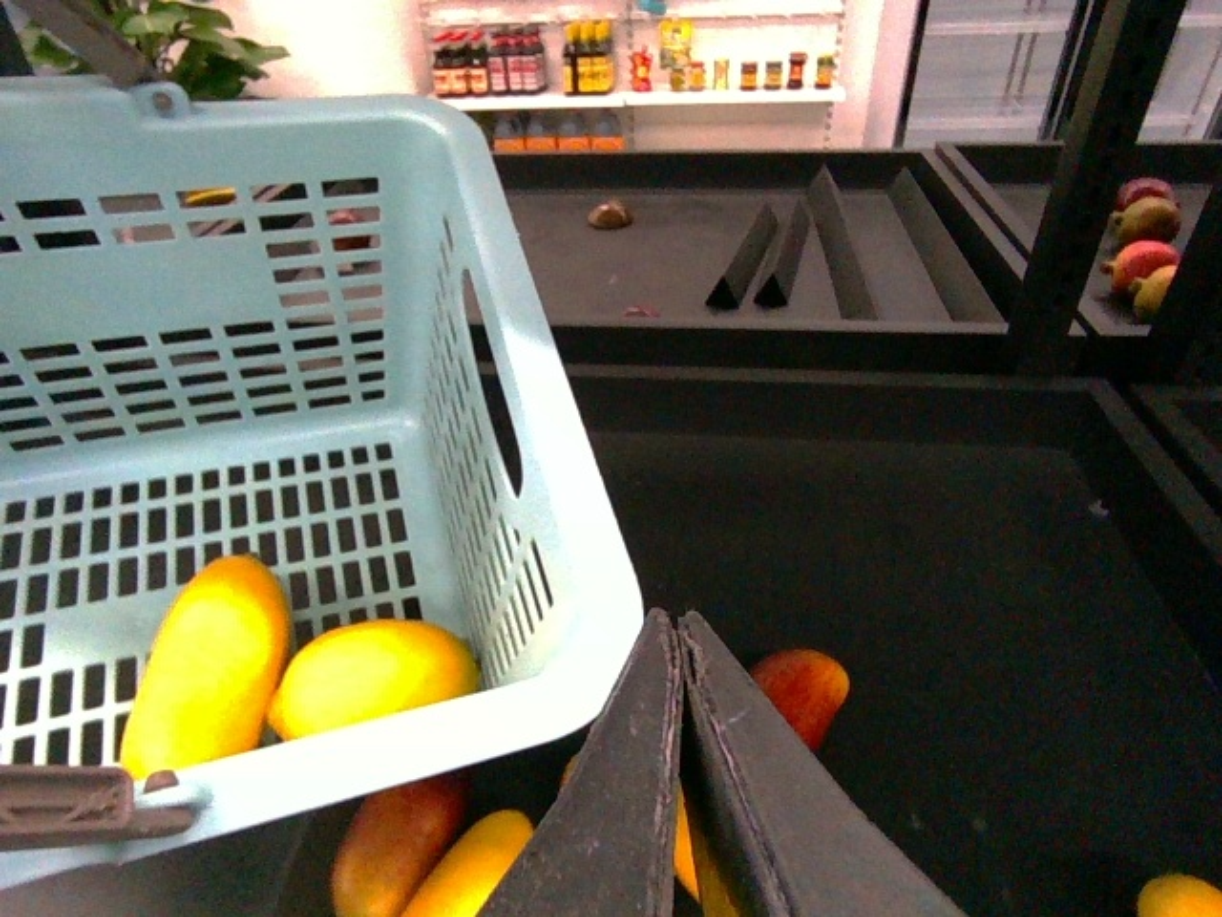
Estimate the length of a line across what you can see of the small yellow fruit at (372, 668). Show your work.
Physical span ≈ 8.3 cm
Endpoints: (275, 694), (465, 644)
Apparent span = √((465 − 275)² + (694 − 644)²) = 196 px
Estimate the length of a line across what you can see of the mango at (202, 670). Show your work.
Physical span ≈ 5.4 cm
Endpoints: (151, 653), (272, 694)
Apparent span = √((272 − 151)² + (694 − 653)²) = 128 px
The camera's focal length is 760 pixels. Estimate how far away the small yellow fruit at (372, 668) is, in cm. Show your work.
Distance = focal length × physical span ÷ apparent span = 760 × 8.3 ÷ 196 = 32.2 cm
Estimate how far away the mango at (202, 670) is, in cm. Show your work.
Distance = focal length × physical span ÷ apparent span = 760 × 5.4 ÷ 128 = 32.1 cm
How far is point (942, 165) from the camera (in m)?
1.317
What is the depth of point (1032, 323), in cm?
76.2
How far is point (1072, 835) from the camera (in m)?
0.459
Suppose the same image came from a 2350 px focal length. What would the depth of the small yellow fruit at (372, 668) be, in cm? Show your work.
Distance = focal length × physical span ÷ apparent span = 2350 × 8.3 ÷ 196 = 99.5 cm
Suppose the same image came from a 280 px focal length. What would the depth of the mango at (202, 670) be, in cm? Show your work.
Distance = focal length × physical span ÷ apparent span = 280 × 5.4 ÷ 128 = 11.8 cm
